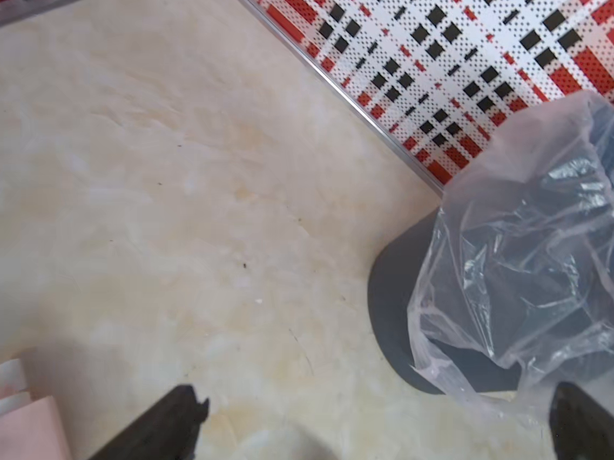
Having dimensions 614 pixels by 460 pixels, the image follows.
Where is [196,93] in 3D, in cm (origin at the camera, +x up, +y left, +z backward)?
(15.0, 12.3, -43.8)

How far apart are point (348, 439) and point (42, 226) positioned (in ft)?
1.04

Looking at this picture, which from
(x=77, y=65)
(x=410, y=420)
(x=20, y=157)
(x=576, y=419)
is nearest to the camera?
(x=576, y=419)

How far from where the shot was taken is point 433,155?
2.039 ft

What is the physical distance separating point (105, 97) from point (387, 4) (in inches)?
14.39

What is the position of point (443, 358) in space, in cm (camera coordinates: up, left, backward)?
(-11.0, -12.6, -32.6)

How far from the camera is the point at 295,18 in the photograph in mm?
561

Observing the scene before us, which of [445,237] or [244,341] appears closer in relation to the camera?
[445,237]

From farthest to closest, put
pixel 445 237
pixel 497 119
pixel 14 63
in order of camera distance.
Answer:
pixel 497 119
pixel 14 63
pixel 445 237

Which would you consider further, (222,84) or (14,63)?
(222,84)

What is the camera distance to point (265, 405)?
35.2cm

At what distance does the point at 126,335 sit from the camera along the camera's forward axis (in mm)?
326

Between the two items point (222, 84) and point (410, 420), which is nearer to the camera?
point (410, 420)

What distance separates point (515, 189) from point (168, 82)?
37.6cm

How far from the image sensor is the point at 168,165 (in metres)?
0.39

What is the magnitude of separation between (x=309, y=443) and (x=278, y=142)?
0.31 metres

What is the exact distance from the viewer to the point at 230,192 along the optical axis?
1.349 feet

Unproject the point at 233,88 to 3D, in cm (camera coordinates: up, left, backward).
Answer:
(16.7, 8.7, -46.6)

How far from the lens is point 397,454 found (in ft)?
1.28

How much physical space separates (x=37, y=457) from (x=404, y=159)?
53.4 cm

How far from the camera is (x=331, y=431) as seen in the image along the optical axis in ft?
1.21

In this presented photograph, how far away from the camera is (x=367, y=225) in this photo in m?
0.49

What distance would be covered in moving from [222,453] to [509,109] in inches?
20.83
